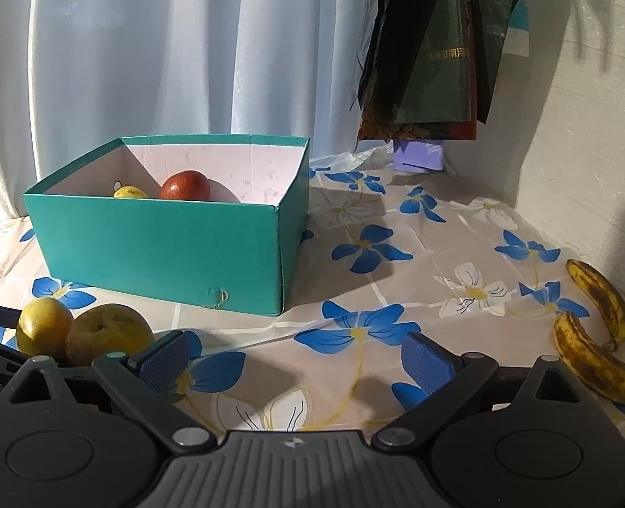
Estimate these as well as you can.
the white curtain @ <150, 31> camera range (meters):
0.407
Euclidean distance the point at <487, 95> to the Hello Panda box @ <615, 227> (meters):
Can't see any Hello Panda box
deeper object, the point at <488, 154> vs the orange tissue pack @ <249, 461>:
No orange tissue pack in view
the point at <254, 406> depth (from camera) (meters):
0.227
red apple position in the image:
<186, 185>
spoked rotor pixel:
Not in frame
